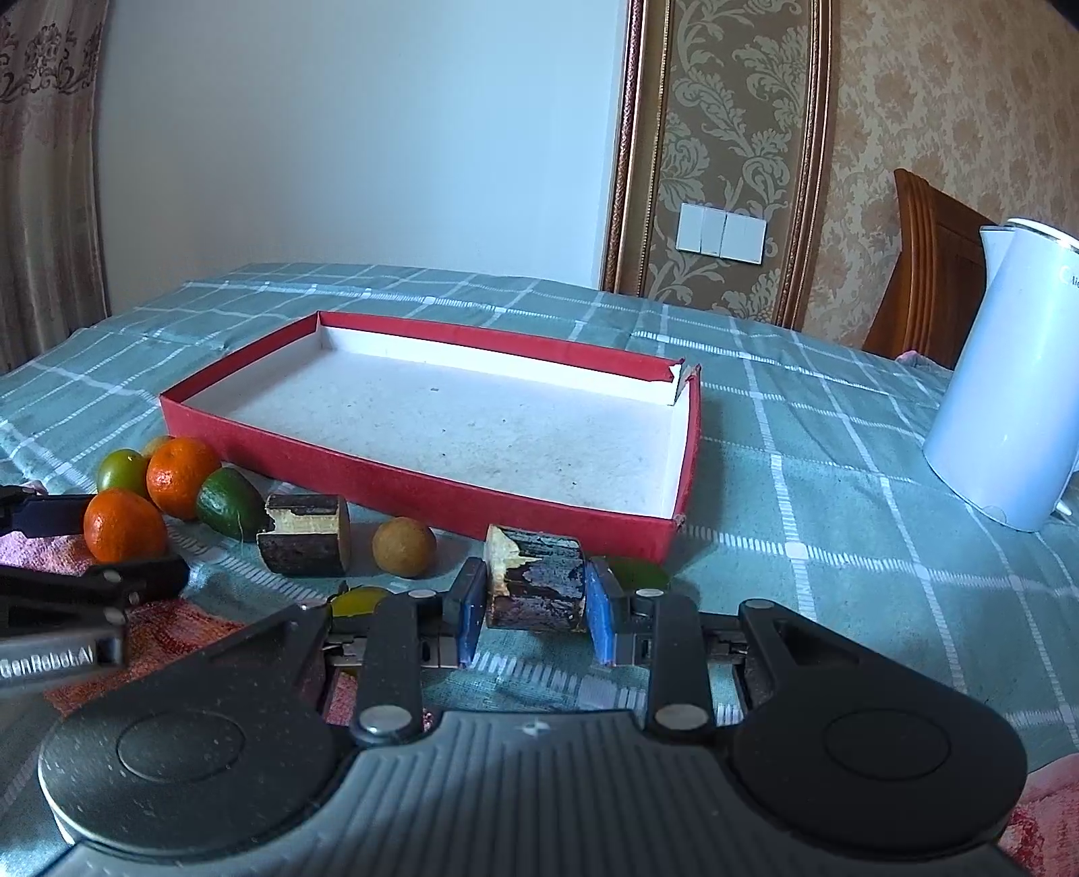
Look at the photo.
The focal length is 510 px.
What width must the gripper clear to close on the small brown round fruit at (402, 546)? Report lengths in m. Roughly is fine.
roughly 0.03 m

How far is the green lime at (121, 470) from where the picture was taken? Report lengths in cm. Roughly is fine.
The depth is 19 cm.

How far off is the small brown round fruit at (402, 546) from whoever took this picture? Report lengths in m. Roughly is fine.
It's 0.20 m away.

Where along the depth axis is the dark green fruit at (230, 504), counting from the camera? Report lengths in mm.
Approximately 202 mm.

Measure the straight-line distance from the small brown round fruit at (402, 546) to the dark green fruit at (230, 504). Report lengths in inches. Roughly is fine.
4 in

